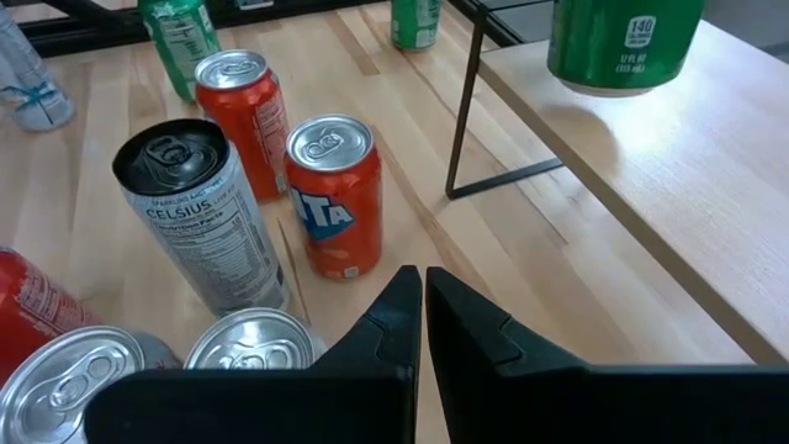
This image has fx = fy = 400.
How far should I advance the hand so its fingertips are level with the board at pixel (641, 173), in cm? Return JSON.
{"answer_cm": 10.6}
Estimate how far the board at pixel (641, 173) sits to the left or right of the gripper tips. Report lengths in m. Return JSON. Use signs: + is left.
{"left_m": -0.118}
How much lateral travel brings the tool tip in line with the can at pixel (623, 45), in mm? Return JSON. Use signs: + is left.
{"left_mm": -102}
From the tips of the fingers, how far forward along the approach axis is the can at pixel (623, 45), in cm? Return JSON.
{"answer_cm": 11.6}
